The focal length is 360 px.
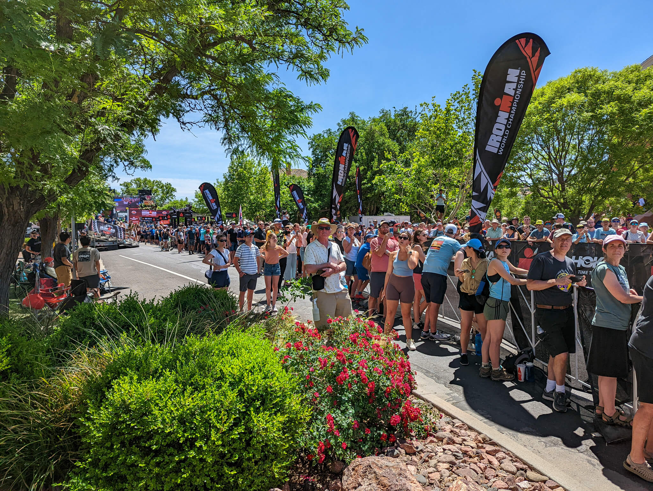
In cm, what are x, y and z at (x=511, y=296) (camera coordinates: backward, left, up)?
(-555, -283, -78)

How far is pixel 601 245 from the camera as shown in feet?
24.5

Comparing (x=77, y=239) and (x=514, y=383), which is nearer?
(x=514, y=383)

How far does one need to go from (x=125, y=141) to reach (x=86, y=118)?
911mm

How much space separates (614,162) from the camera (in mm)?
22781

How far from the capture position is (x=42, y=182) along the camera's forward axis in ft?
13.6

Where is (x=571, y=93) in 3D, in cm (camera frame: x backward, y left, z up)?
(-2425, -1638, 1018)

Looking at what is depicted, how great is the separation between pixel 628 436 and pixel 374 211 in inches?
1606

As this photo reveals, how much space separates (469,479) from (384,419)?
78 cm

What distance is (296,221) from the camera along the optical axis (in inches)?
1906

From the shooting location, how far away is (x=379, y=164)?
3781 centimetres

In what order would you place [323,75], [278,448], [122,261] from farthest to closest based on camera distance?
[122,261] → [323,75] → [278,448]

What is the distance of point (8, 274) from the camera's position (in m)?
6.45

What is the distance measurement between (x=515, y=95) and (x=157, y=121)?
264 inches

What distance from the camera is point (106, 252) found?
29938mm

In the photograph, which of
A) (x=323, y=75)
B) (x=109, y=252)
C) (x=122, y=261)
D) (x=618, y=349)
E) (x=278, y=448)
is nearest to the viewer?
(x=278, y=448)

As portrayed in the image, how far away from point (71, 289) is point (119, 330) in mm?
4793

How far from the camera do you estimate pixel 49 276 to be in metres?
9.35

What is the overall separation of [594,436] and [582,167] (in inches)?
1017

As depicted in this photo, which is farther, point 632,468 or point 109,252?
point 109,252

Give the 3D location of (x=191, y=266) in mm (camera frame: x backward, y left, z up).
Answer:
(-17656, 6579, -1046)

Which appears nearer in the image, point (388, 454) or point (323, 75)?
point (388, 454)

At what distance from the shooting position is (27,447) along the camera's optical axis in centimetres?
274
